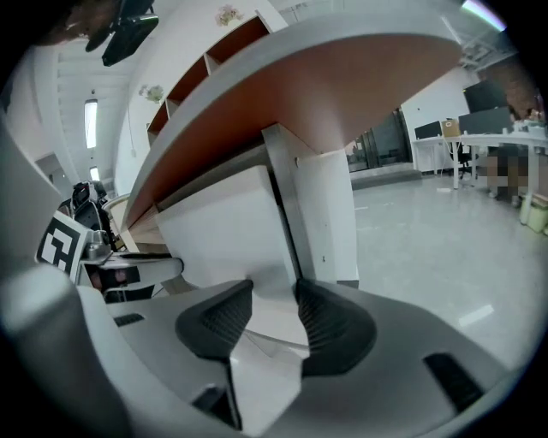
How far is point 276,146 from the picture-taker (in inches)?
2.92

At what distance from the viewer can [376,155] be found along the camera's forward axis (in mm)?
2359

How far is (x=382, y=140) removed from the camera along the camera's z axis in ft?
7.075
